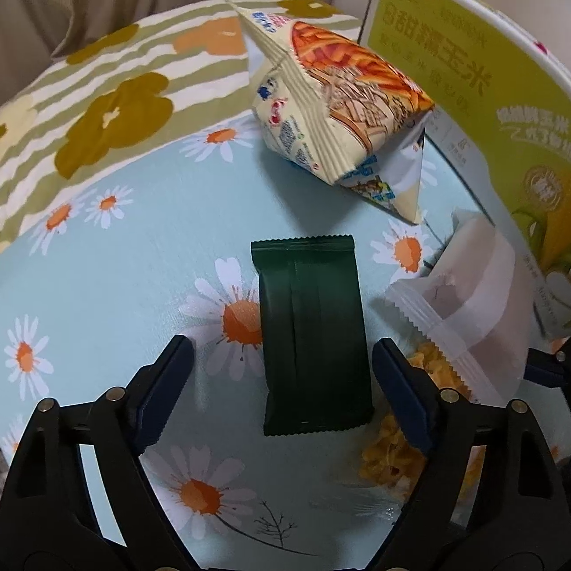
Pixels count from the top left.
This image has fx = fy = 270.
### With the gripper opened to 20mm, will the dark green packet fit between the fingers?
Nope

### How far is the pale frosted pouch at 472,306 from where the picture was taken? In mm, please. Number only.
90

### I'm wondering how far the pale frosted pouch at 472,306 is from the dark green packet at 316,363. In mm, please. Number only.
71

